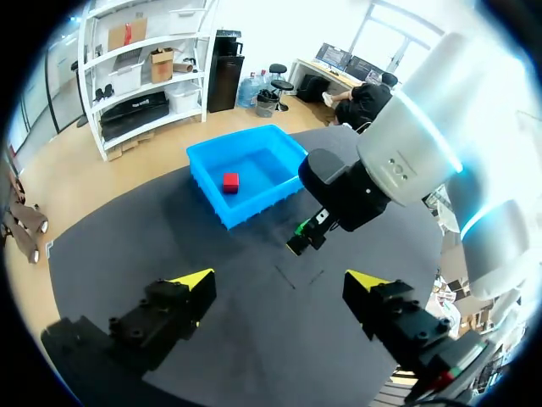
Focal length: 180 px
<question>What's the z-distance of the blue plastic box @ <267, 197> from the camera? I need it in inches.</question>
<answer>11.7 in.</answer>
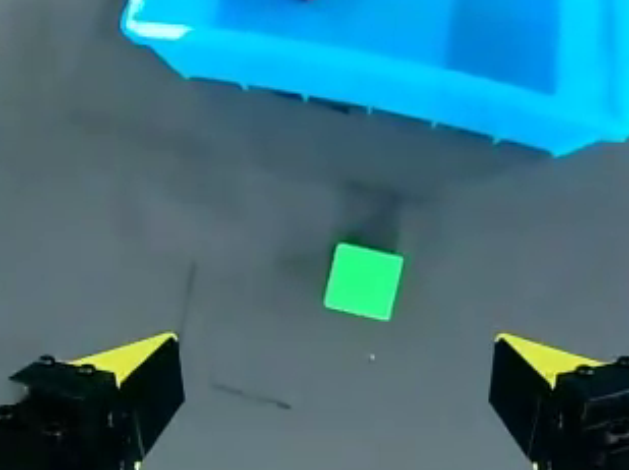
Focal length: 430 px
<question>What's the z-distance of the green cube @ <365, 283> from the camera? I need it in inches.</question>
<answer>7.4 in.</answer>
